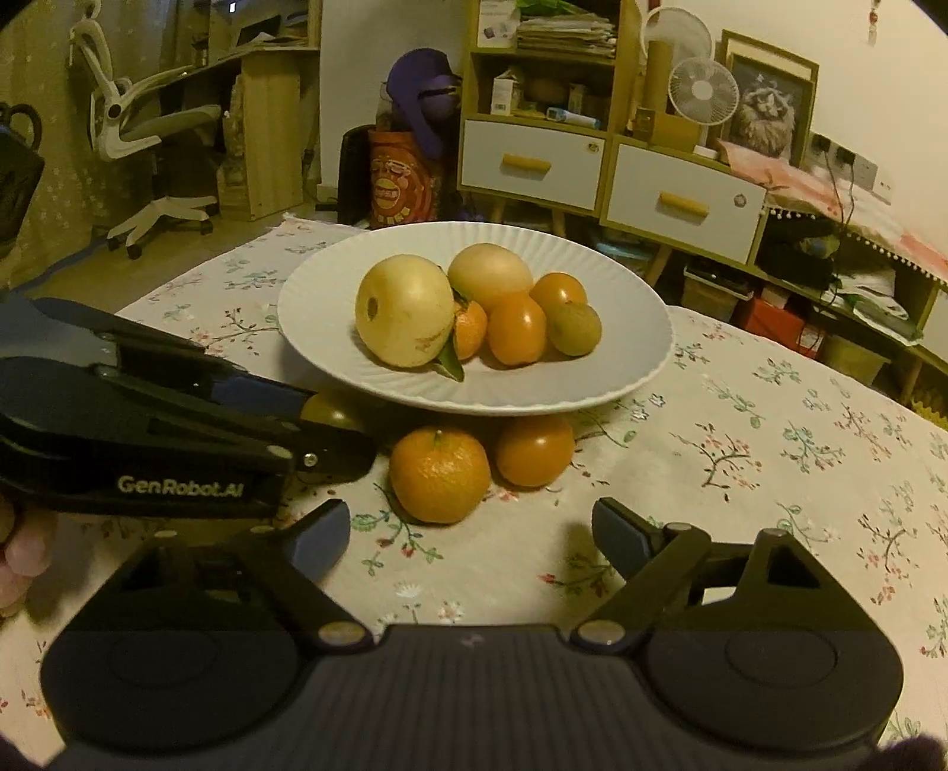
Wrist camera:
Q: The orange fruit seen at (439, 470): how wide?
Options: 3.7 centimeters | 34.7 centimeters | 7.8 centimeters | 16.4 centimeters
A: 3.7 centimeters
Q: If I'm looking through this camera, how far away is the floral cloth seen at (745, 437)?
Options: 20.7 centimeters | 9.5 centimeters
A: 20.7 centimeters
Q: Need the farther of the plate seen at (317, 298) and the pale round fruit seen at (406, 298) from the camera.
Options: the pale round fruit | the plate
A: the plate
Q: What depth does the camera see the orange fruit seen at (439, 470) at?
Options: 3.9 centimeters | 7.7 centimeters | 15.2 centimeters
A: 15.2 centimeters
